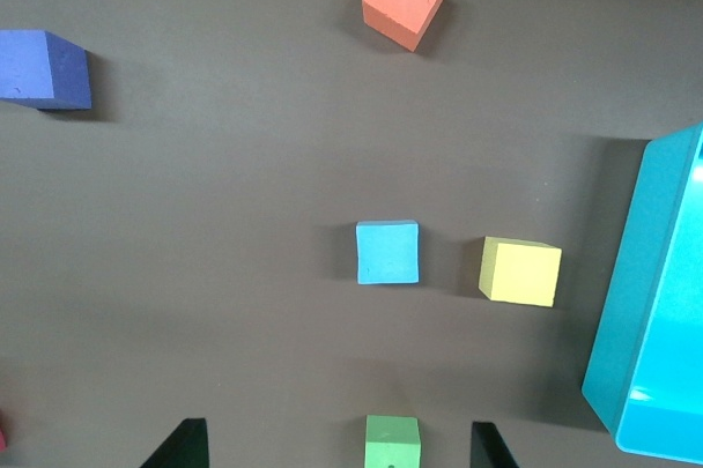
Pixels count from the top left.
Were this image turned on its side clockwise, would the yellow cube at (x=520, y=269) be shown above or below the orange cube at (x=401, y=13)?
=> below
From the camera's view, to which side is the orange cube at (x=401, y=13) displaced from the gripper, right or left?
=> right
